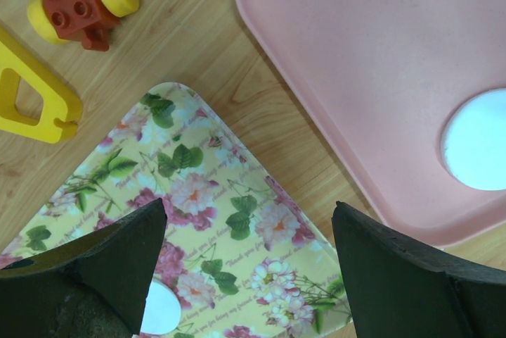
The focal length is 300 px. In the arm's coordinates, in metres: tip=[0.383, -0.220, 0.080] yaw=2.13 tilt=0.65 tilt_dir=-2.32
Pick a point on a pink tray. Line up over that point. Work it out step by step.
Pink tray: pixel (383, 63)
Spot straight below the gripper: (264, 177)
Gap right in the image ≈ 0.068 m
Gap up in the image ≈ 0.073 m
Image right, in the arm's axes = (cos(yaw), sin(yaw)) = (cos(2.13), sin(2.13)) = (-0.531, 0.848)
Image up, in the arm's axes = (-sin(yaw), cos(yaw)) = (-0.848, -0.531)
Move = gap right * image right + gap up * image up = 0.068 * (-0.531, 0.848) + 0.073 * (-0.848, -0.531) = (-0.098, 0.019) m
Goal = tip + move = (0.383, -0.220) + (-0.098, 0.019) = (0.285, -0.201) m
Length of the move = sqrt((-0.098)^2 + 0.019^2) = 0.100 m
Lined up before moving (within 0.02 m)? 0.100 >= 0.02, so no
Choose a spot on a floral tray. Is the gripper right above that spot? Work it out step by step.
Floral tray: pixel (247, 267)
Spot straight below the gripper: (264, 177)
Gap right in the image ≈ -0.012 m
Gap up in the image ≈ -0.076 m
Image right, in the arm's axes = (cos(yaw), sin(yaw)) = (cos(2.13), sin(2.13)) = (-0.531, 0.848)
Image up, in the arm's axes = (-sin(yaw), cos(yaw)) = (-0.848, -0.531)
Move = gap right * image right + gap up * image up = -0.012 * (-0.531, 0.848) + (-0.076) * (-0.848, -0.531) = (0.071, 0.030) m
Goal = tip + move = (0.383, -0.220) + (0.071, 0.030) = (0.454, -0.190) m
Length of the move = sqrt(0.071^2 + 0.030^2) = 0.077 m
Lined up (within 0.02 m)? 0.077 >= 0.02, so no
